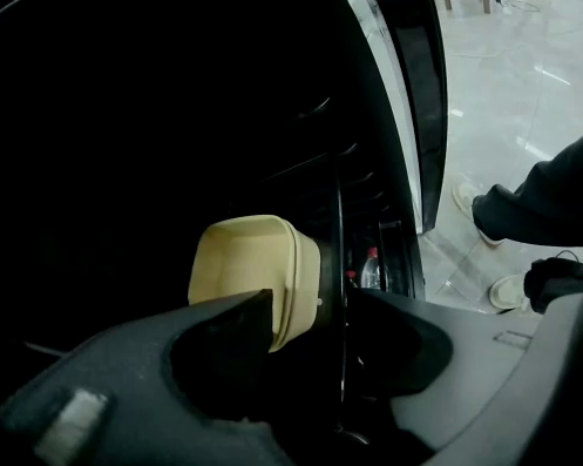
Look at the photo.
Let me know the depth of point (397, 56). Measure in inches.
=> 3.5 inches.
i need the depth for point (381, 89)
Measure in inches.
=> 4.6 inches.
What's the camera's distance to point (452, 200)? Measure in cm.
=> 53.2 centimeters.
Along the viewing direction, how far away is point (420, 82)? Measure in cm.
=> 10.6 centimeters.
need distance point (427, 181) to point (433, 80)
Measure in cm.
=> 21.5 centimeters.
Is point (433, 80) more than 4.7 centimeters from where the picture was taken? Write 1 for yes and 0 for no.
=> 1
